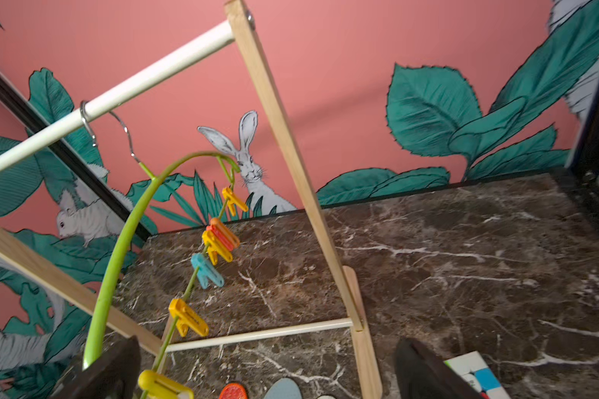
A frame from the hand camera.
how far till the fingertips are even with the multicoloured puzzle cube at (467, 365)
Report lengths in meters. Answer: Ignoring sideways offset, the multicoloured puzzle cube at (467, 365) is ahead of the fingertips along the gripper's axis by 0.138 meters.
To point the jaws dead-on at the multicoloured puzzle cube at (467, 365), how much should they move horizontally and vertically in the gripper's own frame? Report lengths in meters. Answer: To center the multicoloured puzzle cube at (467, 365) on the tool axis, the gripper moves 0.247 meters right and 0.216 meters down.
